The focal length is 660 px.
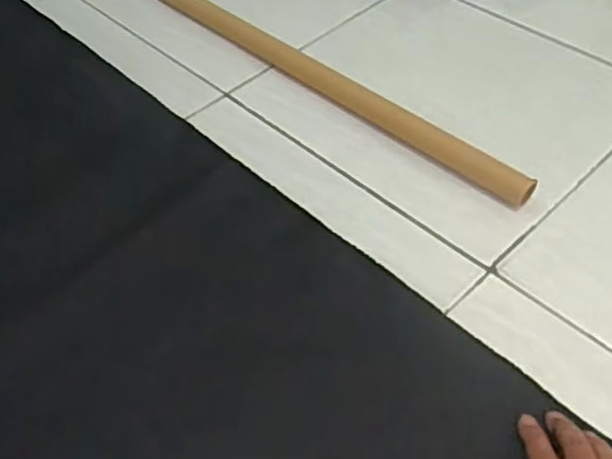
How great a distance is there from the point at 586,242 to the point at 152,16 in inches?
25.79

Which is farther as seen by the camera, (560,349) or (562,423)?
(560,349)

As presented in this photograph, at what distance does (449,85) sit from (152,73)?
39.4cm

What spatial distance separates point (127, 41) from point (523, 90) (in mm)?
540

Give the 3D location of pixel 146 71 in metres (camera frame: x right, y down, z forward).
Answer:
(-0.219, -0.216, 0.869)

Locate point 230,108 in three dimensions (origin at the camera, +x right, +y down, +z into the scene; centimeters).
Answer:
(-9.8, -15.5, 82.9)

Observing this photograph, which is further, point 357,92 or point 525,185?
point 357,92

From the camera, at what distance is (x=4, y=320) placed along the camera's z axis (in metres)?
0.574

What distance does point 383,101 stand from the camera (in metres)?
0.819

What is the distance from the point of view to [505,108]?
0.858 meters

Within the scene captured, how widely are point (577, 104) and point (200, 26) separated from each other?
1.680ft

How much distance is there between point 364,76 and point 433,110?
10.3 centimetres

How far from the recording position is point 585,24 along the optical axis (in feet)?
3.126

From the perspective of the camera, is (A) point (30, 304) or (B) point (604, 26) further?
(B) point (604, 26)

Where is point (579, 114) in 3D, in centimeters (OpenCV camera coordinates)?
(32.9, -14.3, 85.3)

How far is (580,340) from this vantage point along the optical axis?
0.646 m

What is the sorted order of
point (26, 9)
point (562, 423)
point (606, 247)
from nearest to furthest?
point (562, 423) < point (606, 247) < point (26, 9)

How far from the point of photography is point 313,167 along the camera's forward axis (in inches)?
30.28

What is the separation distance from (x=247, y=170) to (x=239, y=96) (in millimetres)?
139

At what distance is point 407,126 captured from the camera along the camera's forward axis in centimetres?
79.8

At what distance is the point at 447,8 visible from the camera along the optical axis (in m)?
0.986

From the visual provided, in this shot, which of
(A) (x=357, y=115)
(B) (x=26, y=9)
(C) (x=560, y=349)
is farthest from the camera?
(B) (x=26, y=9)

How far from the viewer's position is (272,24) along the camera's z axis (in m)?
0.936
